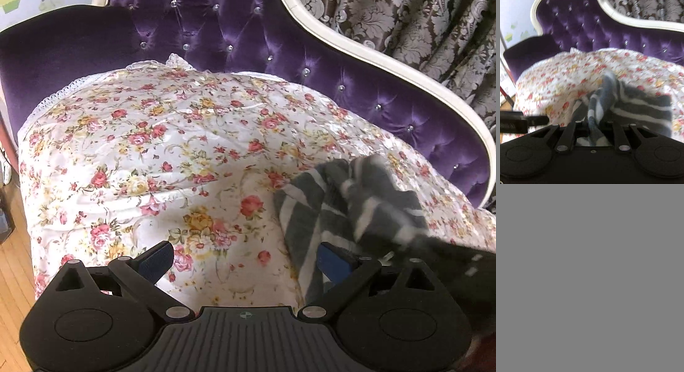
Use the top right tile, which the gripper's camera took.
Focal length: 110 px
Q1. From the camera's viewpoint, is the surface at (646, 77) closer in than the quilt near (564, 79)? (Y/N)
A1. Y.

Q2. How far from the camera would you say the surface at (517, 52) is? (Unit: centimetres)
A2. That's 47.6 centimetres.

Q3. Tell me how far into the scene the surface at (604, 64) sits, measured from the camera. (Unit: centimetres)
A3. Somewhere near 39.2 centimetres.

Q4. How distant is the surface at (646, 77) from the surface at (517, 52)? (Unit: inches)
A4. I'd say 26.0 inches.

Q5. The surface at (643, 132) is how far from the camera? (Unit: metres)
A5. Close to 0.074 metres.

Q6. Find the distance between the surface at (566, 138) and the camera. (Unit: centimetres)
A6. It's about 6.6 centimetres away.

